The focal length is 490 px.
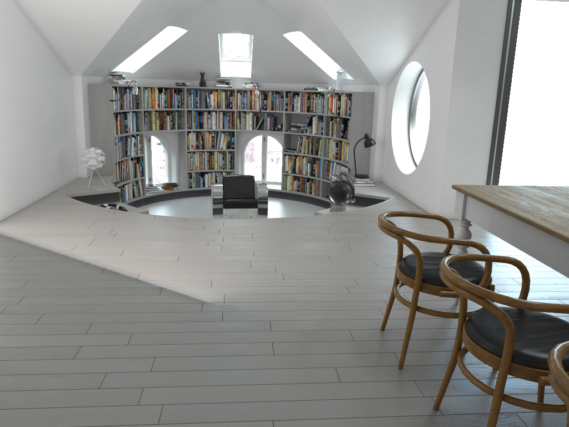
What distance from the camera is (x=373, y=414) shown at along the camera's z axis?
214 cm

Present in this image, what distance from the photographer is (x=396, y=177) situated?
6991 millimetres

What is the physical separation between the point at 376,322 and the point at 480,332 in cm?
116

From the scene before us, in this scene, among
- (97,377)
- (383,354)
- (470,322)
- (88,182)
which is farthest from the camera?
(88,182)

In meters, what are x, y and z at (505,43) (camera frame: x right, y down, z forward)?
(2.32, -1.63, 5.17)

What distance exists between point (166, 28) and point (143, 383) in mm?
6772

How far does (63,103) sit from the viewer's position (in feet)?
21.7

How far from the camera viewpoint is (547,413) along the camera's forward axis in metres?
2.19

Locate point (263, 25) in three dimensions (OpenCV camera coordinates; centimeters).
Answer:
(-34, -277, 790)

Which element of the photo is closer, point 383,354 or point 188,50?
point 383,354

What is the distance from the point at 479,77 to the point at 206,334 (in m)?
4.07

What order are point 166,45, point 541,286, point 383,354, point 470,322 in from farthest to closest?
point 166,45 → point 541,286 → point 383,354 → point 470,322

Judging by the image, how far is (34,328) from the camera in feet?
9.19

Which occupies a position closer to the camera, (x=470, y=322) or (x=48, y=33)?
(x=470, y=322)

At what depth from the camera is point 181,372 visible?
2.41 meters

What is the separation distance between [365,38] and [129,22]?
2823 millimetres

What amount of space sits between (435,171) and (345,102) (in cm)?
283

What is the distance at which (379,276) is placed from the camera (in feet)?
12.3

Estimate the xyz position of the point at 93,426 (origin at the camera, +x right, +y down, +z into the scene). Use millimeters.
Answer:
(-783, 933, 2016)

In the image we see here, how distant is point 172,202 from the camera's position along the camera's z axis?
894 cm

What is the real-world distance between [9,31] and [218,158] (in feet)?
15.6

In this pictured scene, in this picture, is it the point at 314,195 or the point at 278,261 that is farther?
the point at 314,195

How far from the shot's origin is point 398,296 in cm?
261
